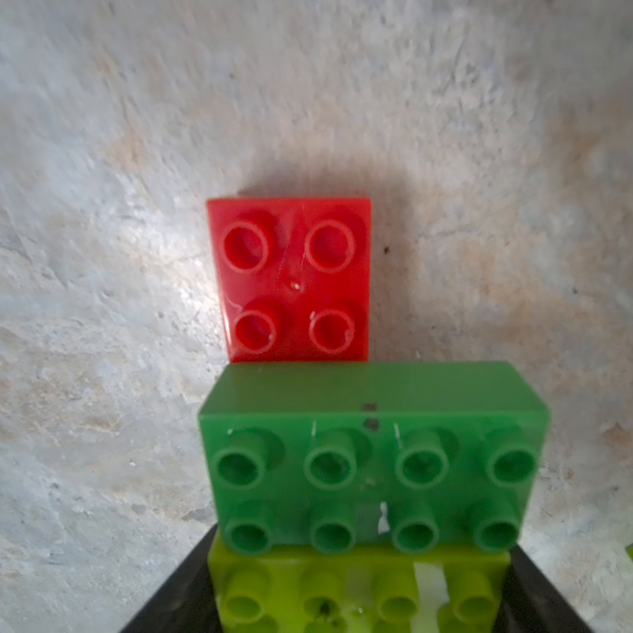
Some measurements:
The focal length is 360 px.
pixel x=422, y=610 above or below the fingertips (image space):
below
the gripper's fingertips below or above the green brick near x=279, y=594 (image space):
above
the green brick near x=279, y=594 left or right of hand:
left
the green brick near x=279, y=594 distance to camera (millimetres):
73
